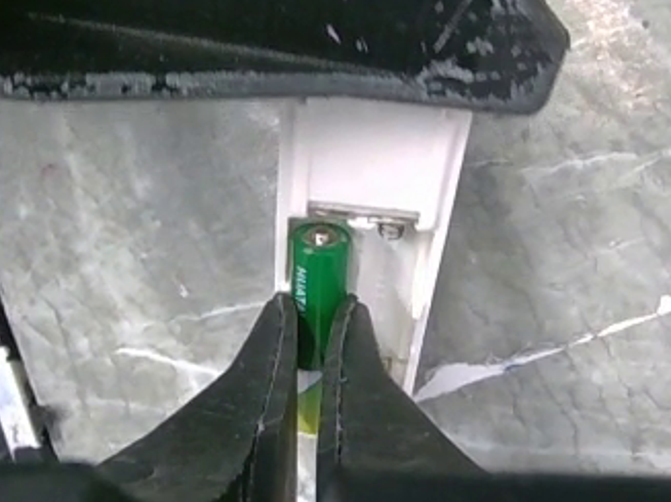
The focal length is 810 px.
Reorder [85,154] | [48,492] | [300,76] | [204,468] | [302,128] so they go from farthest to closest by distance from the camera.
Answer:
[85,154]
[302,128]
[300,76]
[204,468]
[48,492]

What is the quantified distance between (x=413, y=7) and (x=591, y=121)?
10.9cm

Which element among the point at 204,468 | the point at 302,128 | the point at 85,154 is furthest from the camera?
the point at 85,154

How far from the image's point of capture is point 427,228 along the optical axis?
0.438 feet

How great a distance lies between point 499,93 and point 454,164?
0.020m

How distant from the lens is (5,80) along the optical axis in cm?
9.2

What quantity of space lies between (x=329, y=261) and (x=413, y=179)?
0.019 m

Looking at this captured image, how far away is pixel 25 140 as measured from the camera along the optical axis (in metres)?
0.231

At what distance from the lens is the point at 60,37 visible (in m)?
0.098

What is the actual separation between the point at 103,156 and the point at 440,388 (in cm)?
11.2

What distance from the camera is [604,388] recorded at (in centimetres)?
19.6

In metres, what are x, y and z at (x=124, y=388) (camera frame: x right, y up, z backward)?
(-0.059, -0.038, -0.227)

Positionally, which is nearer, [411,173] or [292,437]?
[292,437]

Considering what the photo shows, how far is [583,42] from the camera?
7.62 inches

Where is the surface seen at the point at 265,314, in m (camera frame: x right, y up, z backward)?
(-0.011, -0.010, -0.133)

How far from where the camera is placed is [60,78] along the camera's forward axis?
93 millimetres

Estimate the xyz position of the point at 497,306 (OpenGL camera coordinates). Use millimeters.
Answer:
(40, -14, -201)

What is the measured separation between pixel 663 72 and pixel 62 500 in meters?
0.187

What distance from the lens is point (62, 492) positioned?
3.4 cm

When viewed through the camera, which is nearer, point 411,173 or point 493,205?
point 411,173

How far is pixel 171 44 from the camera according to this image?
10.1 centimetres

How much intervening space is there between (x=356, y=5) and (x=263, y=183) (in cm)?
11.8
